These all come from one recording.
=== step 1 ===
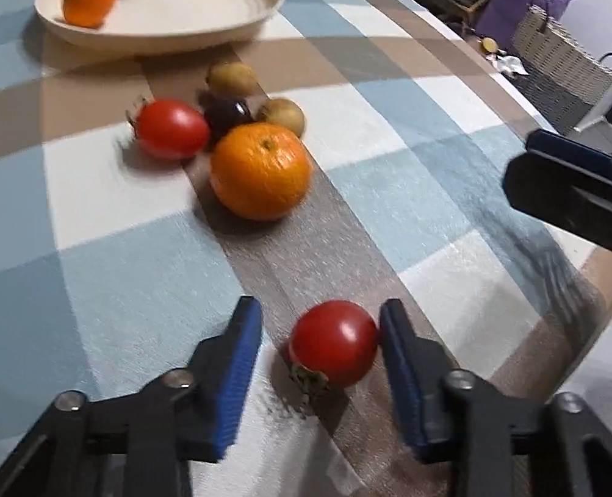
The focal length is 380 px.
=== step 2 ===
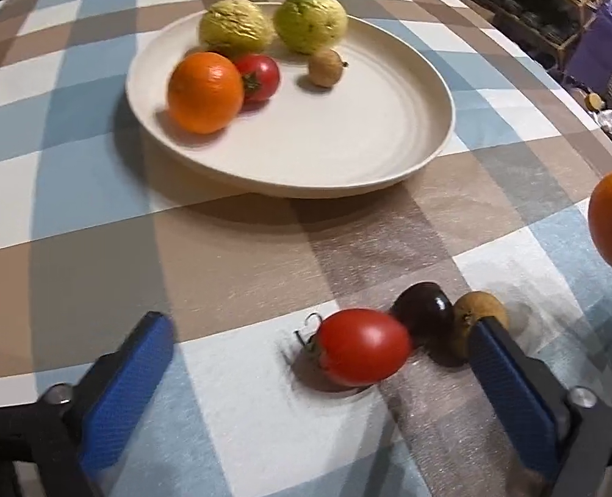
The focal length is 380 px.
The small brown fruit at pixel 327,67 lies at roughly 21.5 centimetres from the camera.
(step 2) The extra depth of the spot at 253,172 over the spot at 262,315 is 3.4 centimetres.
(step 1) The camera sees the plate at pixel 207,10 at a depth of 24.5 centimetres.
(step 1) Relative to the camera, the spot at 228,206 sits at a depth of 14.8 centimetres.
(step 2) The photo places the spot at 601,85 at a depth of 91.6 centimetres.
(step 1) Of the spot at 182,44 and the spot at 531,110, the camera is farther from the spot at 531,110.
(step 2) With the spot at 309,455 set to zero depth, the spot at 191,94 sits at 4.3 centimetres.
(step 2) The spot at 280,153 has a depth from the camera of 19.4 centimetres.
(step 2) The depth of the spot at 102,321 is 13.5 centimetres.
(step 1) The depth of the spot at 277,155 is 14.2 centimetres.
